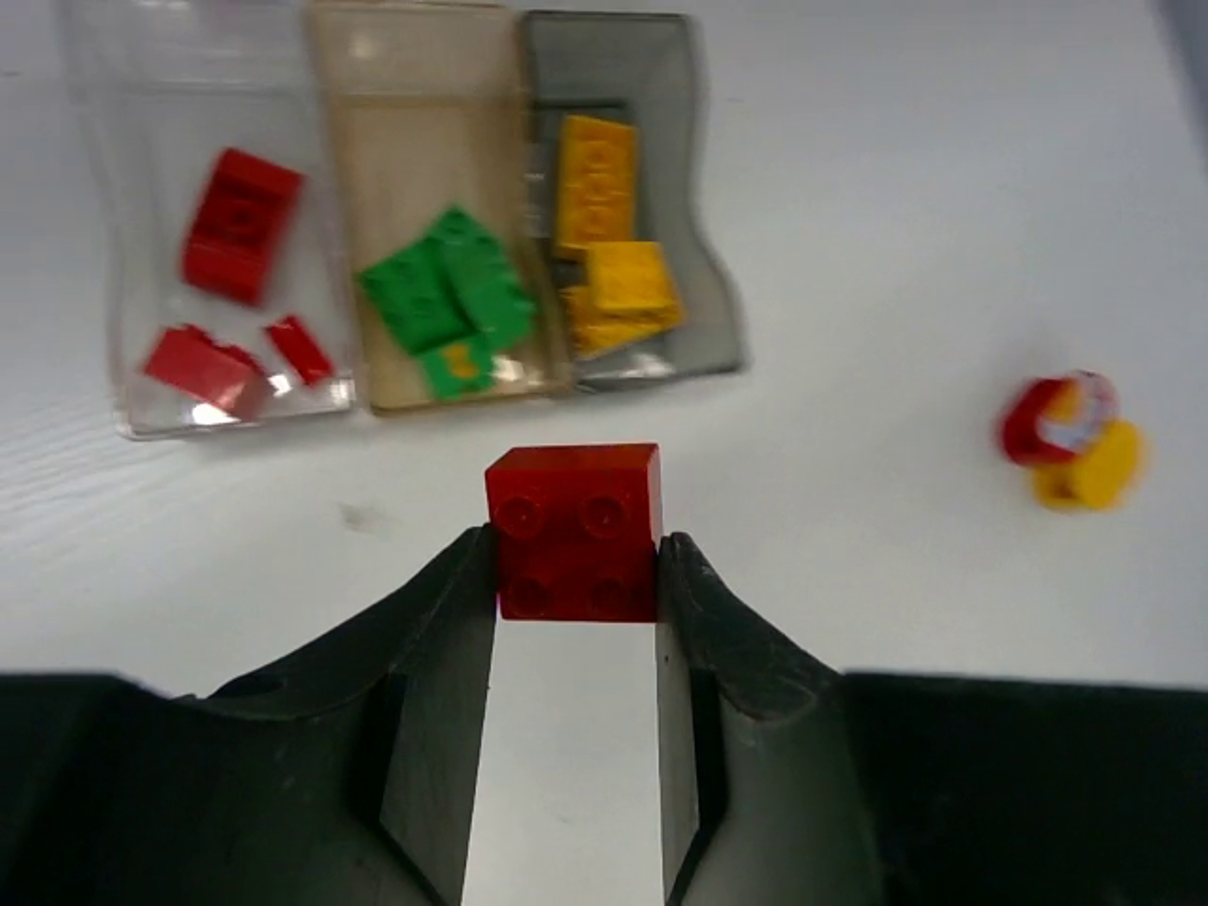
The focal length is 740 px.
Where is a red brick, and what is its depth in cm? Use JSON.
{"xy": [576, 510], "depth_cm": 13.5}
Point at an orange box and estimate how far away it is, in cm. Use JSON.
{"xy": [406, 170], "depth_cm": 34.5}
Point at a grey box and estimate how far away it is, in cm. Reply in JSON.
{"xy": [652, 114], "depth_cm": 36.3}
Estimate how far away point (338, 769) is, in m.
0.061
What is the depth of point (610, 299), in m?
0.326
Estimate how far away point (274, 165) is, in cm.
30.8
